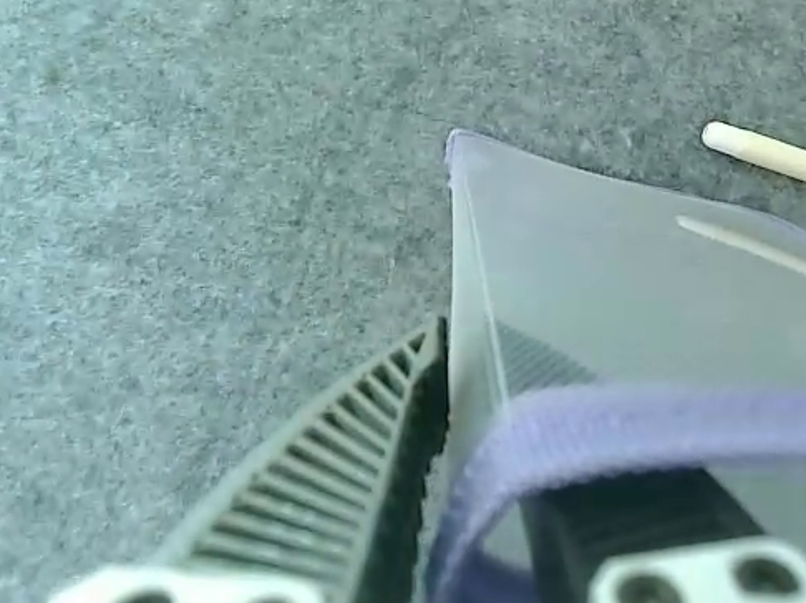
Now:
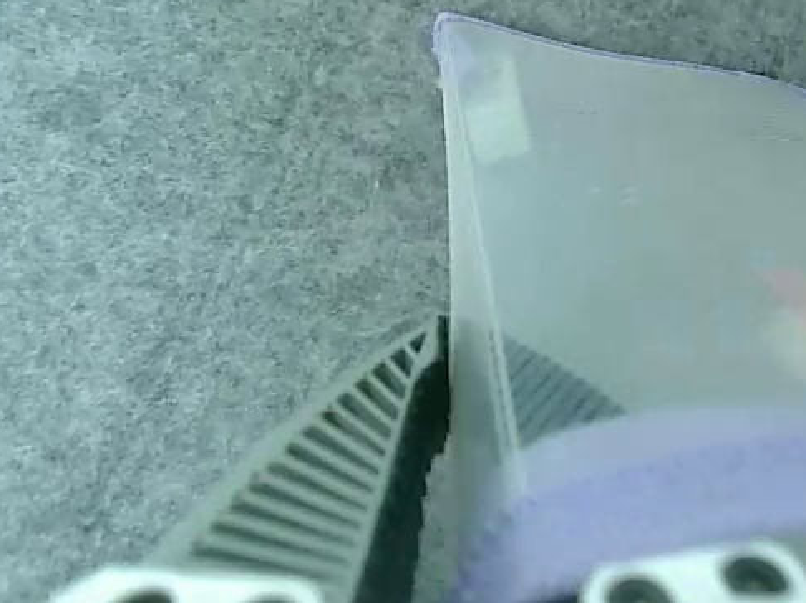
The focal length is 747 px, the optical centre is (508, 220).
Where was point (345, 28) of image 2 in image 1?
[346, 136]
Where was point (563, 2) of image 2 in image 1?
[528, 86]
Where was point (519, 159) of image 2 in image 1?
[515, 199]
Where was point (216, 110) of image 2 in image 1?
[240, 220]
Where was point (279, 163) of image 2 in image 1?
[301, 258]
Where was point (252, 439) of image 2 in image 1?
hidden
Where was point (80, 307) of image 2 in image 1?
[125, 421]
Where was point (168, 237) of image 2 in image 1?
[205, 340]
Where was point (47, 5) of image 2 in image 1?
[88, 157]
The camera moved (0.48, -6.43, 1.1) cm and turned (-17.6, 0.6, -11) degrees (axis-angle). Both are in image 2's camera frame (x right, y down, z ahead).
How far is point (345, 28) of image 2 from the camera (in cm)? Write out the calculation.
In image 1: (346, 136)
Lens distortion: small
Without the rotation = (346, 136) rotated by (17.6, -0.6, 11) degrees = (366, -147)
Disparity in y = -147 - 28 = -175 px
Pixels from centre = -147 - 220 = -367 px
Depth = (focal length * move down - pixels from centre * move ahead) / disparity = (747 * (-6.43) - (-367) * 1.1) / (-175) = (-4803.21 - (-403.7)) / (-175) = -4399.51 / (-175) = 25.1 cm
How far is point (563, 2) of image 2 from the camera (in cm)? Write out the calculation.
In image 1: (528, 86)
Lens distortion: small
Without the rotation = (528, 86) rotated by (17.6, -0.6, 11) degrees = (574, -165)
Disparity in y = -165 - 2 = -167 px
Pixels from centre = -165 - 220 = -385 px
Depth = (focal length * move down - pixels from centre * move ahead) / disparity = (747 * (-6.43) - (-385) * 1.1) / (-167) = (-4803.21 - (-423.5)) / (-167) = -4379.71 / (-167) = 26.2 cm
